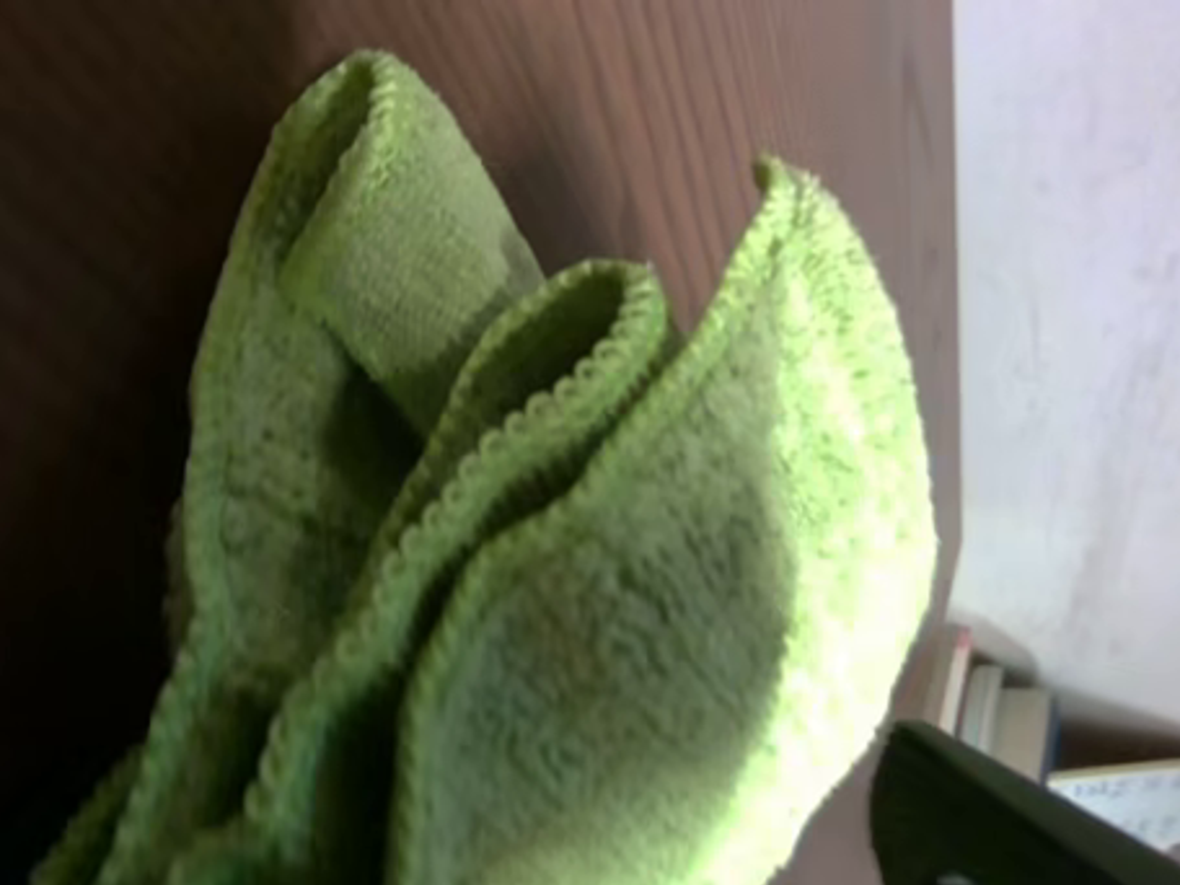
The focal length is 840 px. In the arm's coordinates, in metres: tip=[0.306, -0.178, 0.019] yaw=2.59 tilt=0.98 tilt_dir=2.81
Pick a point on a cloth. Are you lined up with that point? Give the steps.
Cloth: at (552, 539)
Spot straight below the gripper: (481, 765)
Error right in the image ≈ -0.007 m, after correcting for the viewing angle (in raw pixels, the point is right of the landing spot)
Error up in the image ≈ 0.032 m
Image right, in the arm's axes = (cos(yaw), sin(yaw)) = (cos(2.59), sin(2.59)) = (-0.852, 0.524)
Image up, in the arm's axes = (-sin(yaw), cos(yaw)) = (-0.524, -0.852)
Move = error right × image right + error up × image up = -0.007 × (-0.852, 0.524) + 0.032 × (-0.524, -0.852) = (-0.011, -0.031) m
Target = tip + move = (0.306, -0.178) + (-0.011, -0.031) = (0.295, -0.209) m
Distance to move = √((-0.011)² + (-0.031)²) = 0.033 m
Lined up (within 0.02 m)? 0.033 ≥ 0.02, so no
